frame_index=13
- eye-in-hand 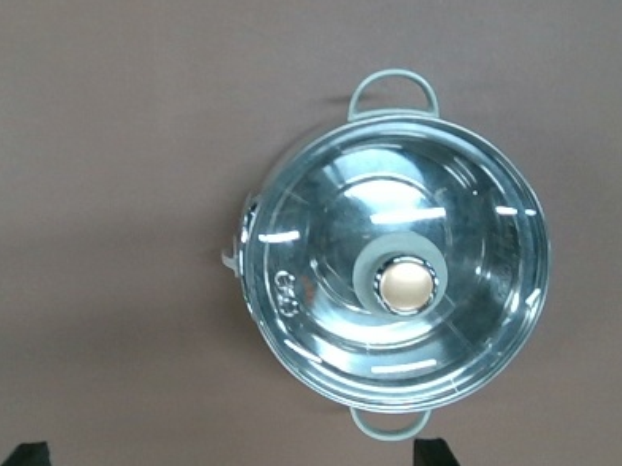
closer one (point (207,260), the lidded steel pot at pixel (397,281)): The lidded steel pot at pixel (397,281).
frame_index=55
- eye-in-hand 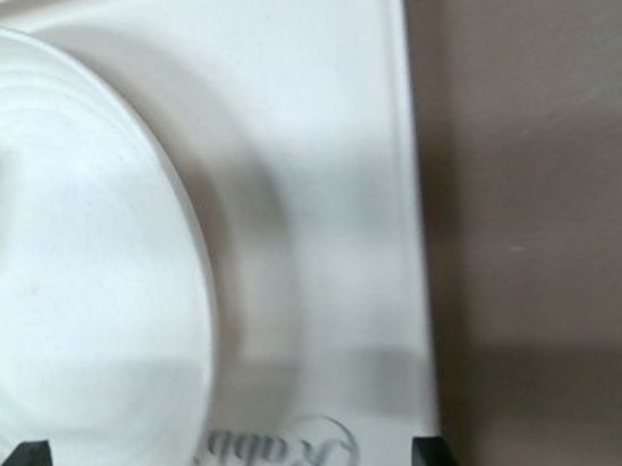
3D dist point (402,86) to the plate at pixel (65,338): 17 centimetres.
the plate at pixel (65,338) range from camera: 25 centimetres.
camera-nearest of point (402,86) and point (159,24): Point (402,86).
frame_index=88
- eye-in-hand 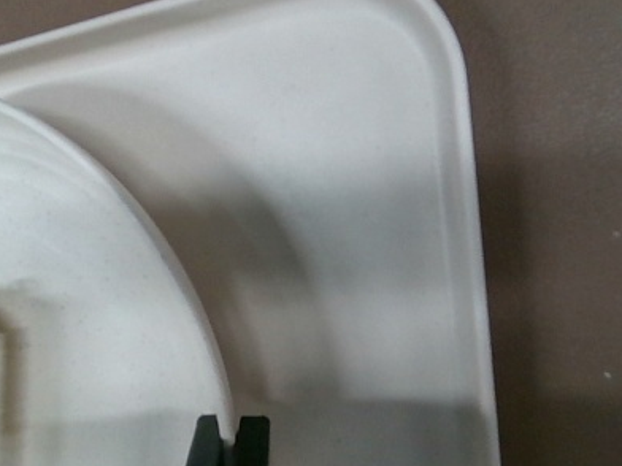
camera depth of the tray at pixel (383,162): 15 centimetres.
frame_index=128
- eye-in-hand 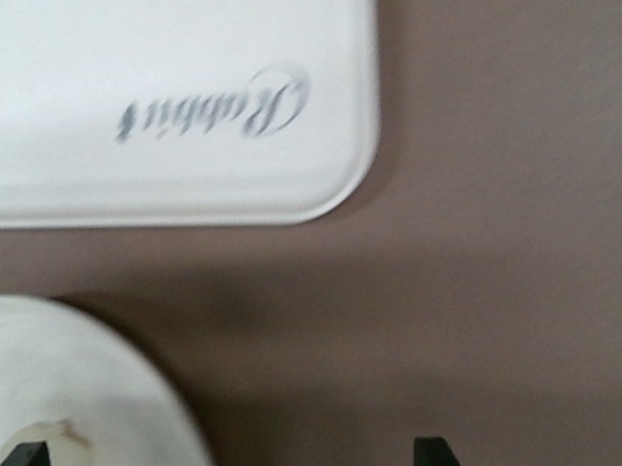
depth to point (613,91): 22 centimetres.
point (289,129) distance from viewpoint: 24 centimetres.
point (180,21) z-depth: 25 centimetres.
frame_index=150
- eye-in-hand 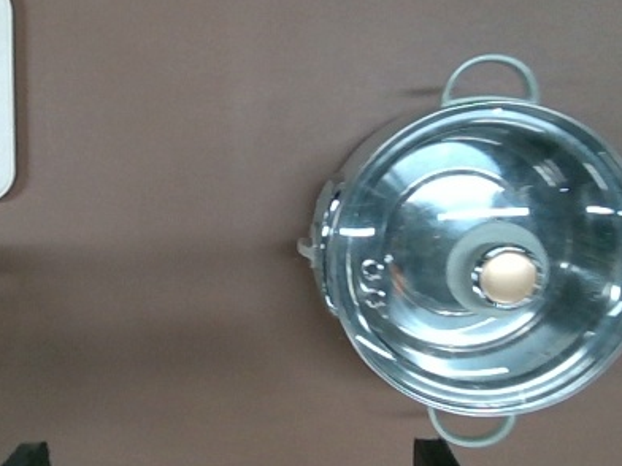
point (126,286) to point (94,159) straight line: 13 centimetres.
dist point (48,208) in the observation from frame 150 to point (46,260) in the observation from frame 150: 5 centimetres.
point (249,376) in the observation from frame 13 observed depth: 65 centimetres.
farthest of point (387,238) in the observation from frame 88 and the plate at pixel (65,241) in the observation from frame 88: The plate at pixel (65,241) in the observation from frame 88.
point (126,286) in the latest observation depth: 61 centimetres.
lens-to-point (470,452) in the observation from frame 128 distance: 24 centimetres.
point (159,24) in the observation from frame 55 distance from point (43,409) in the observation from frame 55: 17 centimetres.
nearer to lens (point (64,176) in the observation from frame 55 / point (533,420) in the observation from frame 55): Point (533,420) in the observation from frame 55.
